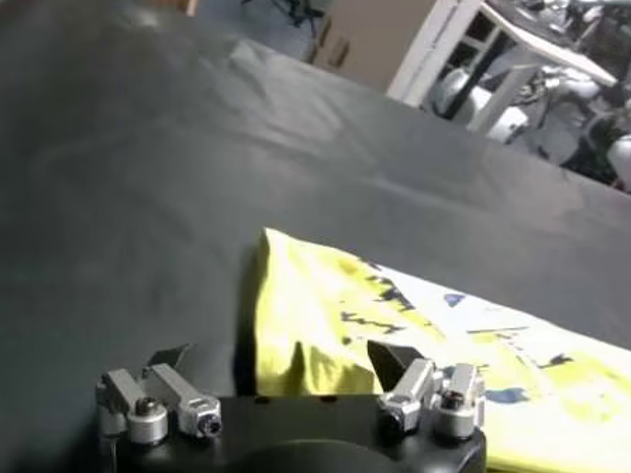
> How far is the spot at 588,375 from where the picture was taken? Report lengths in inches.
Approximately 13.4 in.
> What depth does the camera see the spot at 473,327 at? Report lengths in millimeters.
Approximately 321 mm.
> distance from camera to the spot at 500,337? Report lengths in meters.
Approximately 0.326 m.
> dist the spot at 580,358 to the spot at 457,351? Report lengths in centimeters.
Approximately 11.3 cm.
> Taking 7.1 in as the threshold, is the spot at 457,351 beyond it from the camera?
Yes.
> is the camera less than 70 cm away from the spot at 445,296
Yes.
